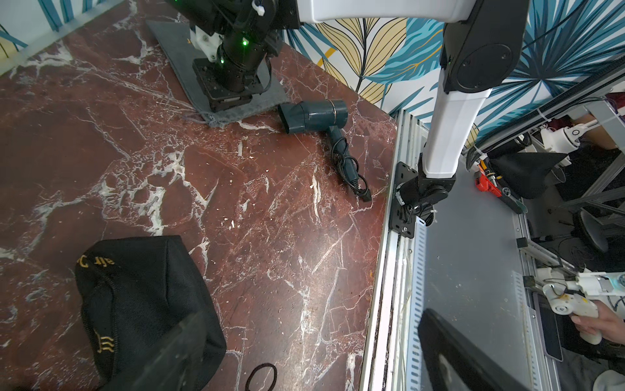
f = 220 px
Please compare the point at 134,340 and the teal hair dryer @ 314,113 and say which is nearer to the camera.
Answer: The point at 134,340.
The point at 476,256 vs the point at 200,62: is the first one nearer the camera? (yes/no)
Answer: No.
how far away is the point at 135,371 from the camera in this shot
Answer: About 2.5 inches.
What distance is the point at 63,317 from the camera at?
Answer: About 10.7 inches.
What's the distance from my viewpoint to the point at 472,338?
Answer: About 20.2 inches.
